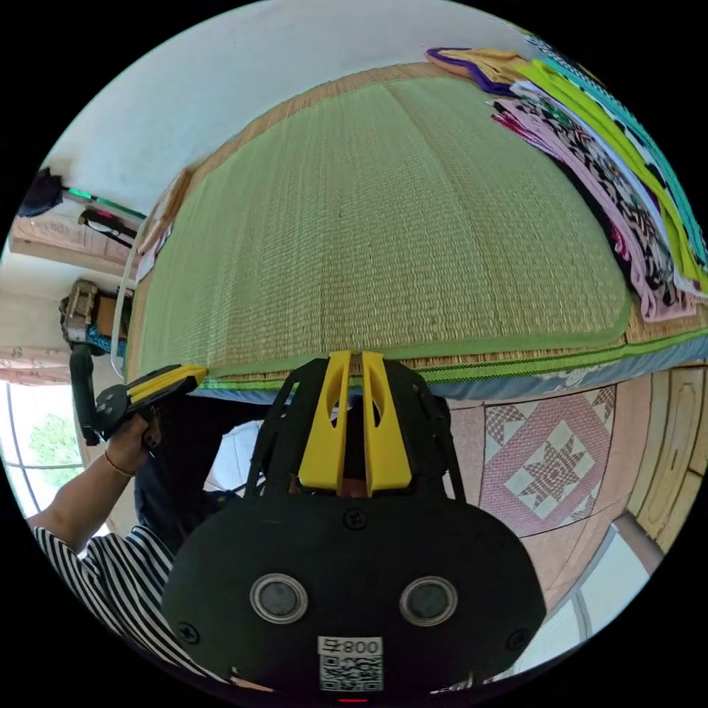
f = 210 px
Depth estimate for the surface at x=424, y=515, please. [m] 0.045m
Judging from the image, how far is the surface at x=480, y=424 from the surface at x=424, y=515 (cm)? 79.5cm
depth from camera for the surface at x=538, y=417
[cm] 59.1cm
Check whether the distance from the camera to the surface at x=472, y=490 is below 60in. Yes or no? yes
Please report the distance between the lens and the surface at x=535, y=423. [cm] 59.0cm
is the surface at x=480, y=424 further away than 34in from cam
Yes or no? no
